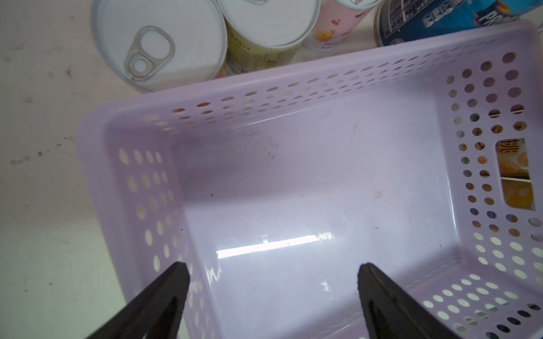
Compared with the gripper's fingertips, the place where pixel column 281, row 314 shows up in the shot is lower.
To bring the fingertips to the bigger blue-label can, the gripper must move 13 centimetres to the right, 12 centimetres up and 16 centimetres forward.
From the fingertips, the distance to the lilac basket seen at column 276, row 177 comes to 11 centimetres.
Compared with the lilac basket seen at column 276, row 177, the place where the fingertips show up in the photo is lower.
